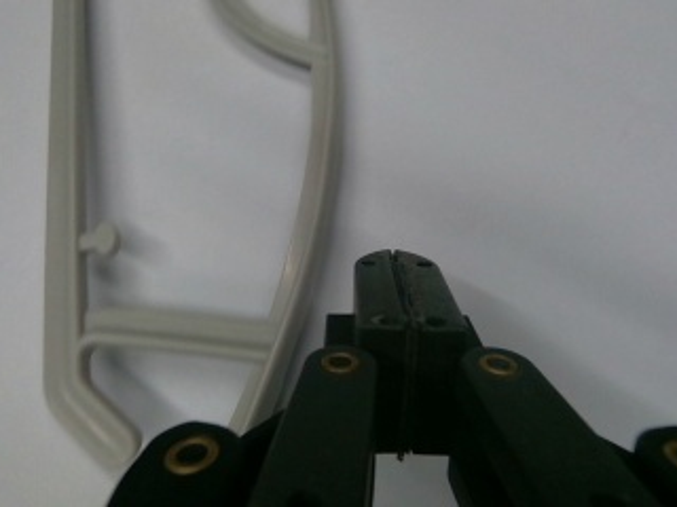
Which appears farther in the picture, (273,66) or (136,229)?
(273,66)

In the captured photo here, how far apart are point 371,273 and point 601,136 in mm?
109

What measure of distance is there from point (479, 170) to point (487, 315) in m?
0.049

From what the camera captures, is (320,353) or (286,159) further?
(286,159)

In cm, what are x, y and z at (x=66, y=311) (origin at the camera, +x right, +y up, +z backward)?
(-7.9, -1.7, -13.4)

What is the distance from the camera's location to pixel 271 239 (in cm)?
14.2

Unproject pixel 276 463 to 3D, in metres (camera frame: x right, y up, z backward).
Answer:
(-0.007, -0.024, -0.053)

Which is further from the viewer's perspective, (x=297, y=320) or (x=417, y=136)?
(x=417, y=136)

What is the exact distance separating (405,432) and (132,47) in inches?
6.72

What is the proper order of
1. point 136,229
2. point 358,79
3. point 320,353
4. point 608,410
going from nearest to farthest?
1. point 320,353
2. point 608,410
3. point 136,229
4. point 358,79

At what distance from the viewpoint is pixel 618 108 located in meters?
0.157

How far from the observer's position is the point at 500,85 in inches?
6.40

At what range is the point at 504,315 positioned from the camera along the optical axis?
5.10 inches

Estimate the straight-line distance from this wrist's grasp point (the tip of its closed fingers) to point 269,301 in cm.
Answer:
3.8

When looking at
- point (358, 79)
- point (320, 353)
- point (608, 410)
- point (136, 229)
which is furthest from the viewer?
point (358, 79)

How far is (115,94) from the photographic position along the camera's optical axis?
166 millimetres

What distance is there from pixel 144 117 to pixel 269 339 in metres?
0.094

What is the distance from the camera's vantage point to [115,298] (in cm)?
13.7

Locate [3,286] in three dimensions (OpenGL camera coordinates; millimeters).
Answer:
(-101, -10, -139)

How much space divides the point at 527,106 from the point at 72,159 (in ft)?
0.514

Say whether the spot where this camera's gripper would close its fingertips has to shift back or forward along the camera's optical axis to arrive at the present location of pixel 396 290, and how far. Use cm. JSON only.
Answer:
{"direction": "back", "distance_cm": 2.3}

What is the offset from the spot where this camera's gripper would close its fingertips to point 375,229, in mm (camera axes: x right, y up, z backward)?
(1, 16, -30)

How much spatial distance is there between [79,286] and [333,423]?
110mm

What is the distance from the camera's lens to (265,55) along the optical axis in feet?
0.561

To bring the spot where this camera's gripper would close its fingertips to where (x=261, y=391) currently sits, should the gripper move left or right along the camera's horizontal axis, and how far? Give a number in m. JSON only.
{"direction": "left", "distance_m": 0.029}

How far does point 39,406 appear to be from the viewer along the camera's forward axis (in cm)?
12.5

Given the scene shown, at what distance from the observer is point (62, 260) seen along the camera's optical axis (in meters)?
0.141
